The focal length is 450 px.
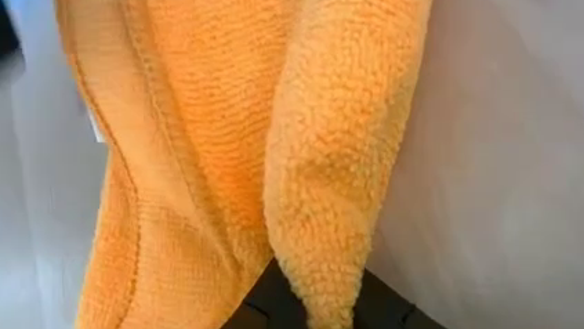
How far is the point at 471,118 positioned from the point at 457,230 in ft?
0.081

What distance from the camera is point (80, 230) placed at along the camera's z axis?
6.40 inches

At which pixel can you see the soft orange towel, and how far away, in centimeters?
(250,151), 12.3 centimeters

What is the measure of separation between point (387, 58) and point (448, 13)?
0.022 m

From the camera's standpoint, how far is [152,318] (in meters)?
0.115

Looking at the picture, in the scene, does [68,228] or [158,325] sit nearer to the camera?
[158,325]

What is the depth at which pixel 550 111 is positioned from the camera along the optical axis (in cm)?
9.2

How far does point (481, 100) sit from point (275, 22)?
0.060 m

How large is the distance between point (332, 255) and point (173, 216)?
5.4cm

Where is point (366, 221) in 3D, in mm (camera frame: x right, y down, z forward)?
(15, 12, 93)

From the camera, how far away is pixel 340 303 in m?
0.080

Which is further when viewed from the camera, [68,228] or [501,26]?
[68,228]

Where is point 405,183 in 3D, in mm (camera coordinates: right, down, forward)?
(26, 4, 104)

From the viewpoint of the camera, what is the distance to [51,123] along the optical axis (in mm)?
186

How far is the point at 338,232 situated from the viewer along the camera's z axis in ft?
0.291

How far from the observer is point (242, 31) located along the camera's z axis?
0.131 meters

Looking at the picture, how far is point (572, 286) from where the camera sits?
0.275ft

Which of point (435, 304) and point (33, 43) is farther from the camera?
point (33, 43)
